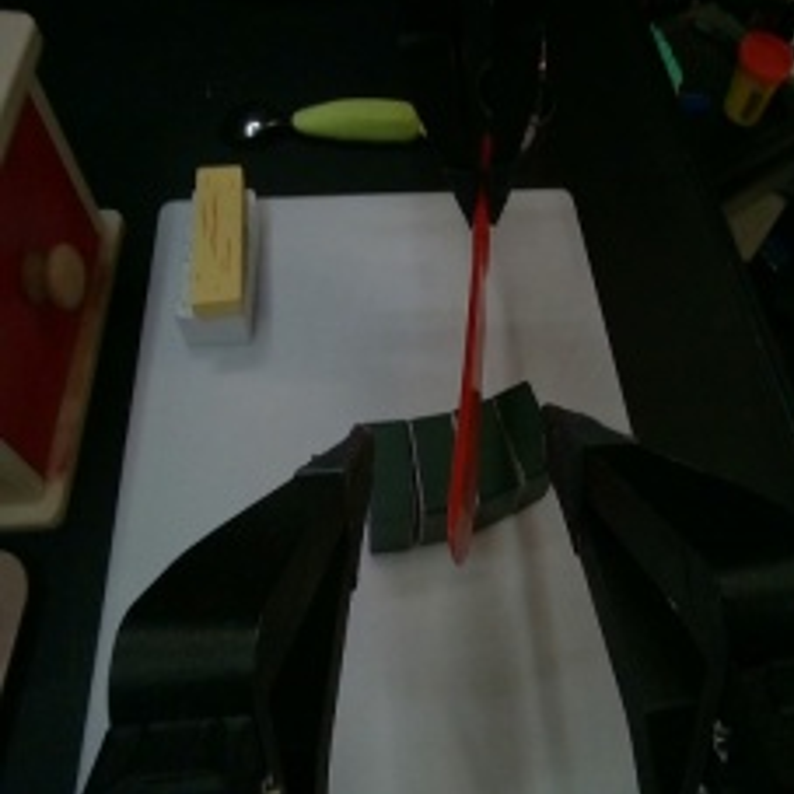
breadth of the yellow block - 32 mm
